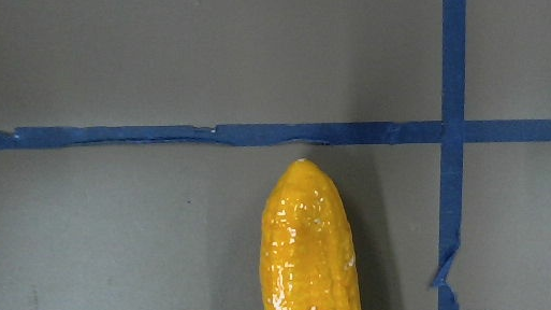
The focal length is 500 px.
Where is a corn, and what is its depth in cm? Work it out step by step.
Location: (316, 294)
Endpoints: (262, 292), (357, 283)
Apparent size = √((357 - 262)² + (292 - 283)²) = 95 px
Real size ≈ 3.9 cm
Distance from the camera = focal length · real size / apparent size = 500 · 3.9 / 95 = 20.5 cm
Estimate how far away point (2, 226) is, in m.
0.224
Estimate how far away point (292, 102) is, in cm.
21.8
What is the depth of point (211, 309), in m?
0.230
